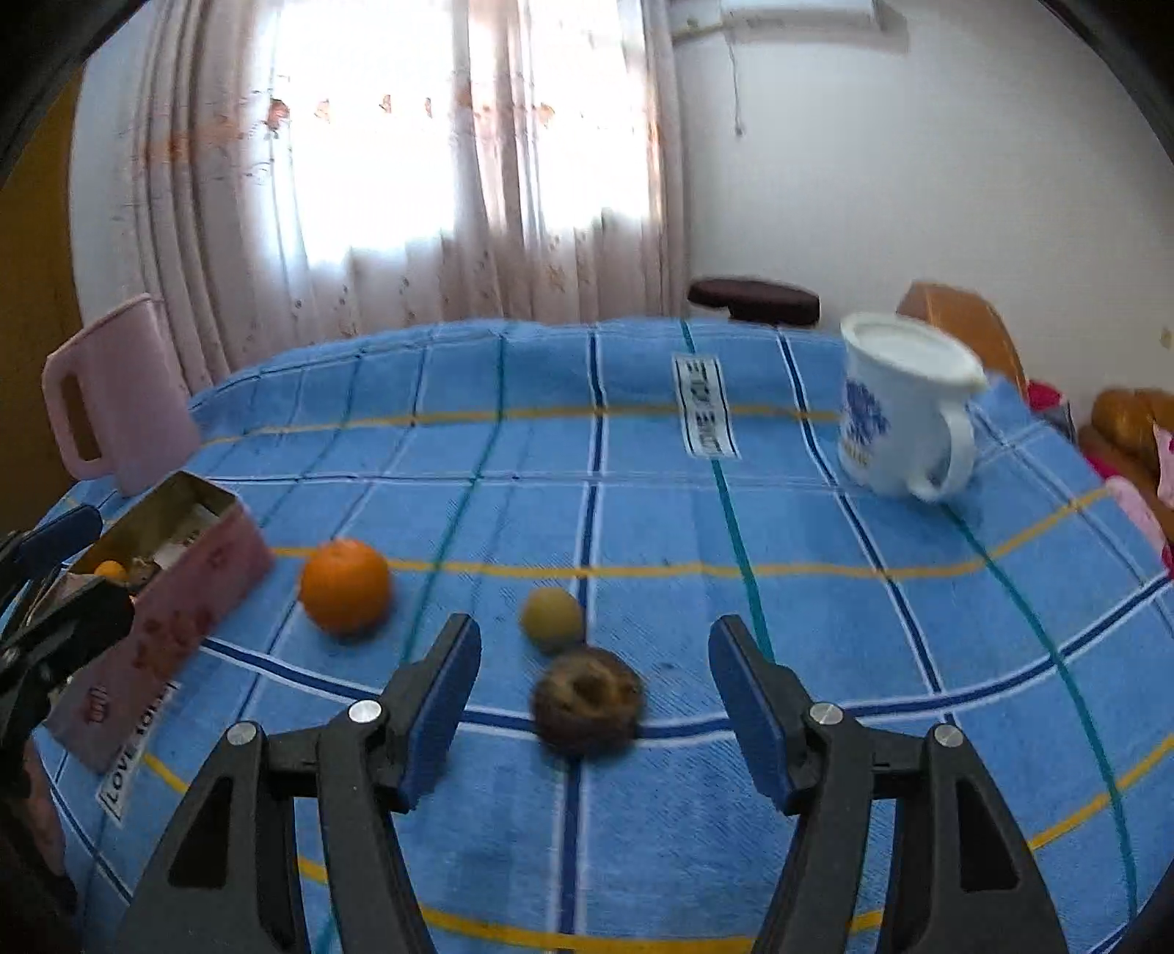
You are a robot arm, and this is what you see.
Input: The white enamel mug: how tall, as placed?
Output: I'd say 9.4 cm.
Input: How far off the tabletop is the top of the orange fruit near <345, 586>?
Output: It reaches 3.1 cm.
